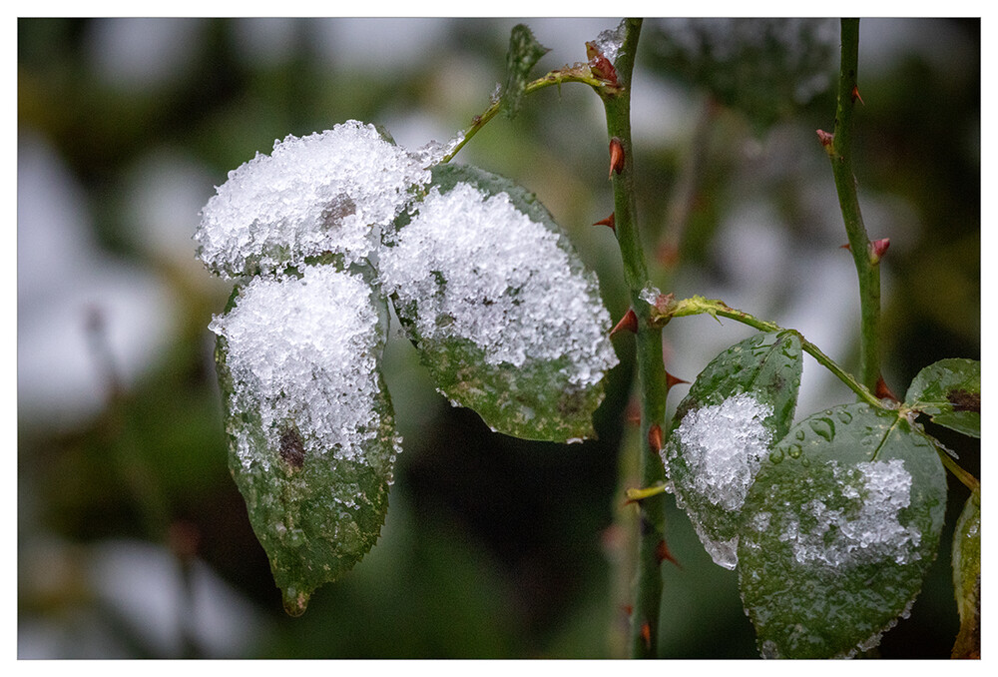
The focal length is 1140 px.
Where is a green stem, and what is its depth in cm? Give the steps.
Pixel: (646, 363)
Endpoints: (626, 24), (656, 653)
Size in pixels = √((656 − 626)² + (653 − 24)²) = 630 px
Physical size ≈ 8.3 cm
Depth = focal length × physical size / size in pixels = 1140 × 8.3 / 630 = 15.0 cm
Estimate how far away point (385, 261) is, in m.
0.133
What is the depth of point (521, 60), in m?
0.133
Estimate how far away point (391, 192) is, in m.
0.137
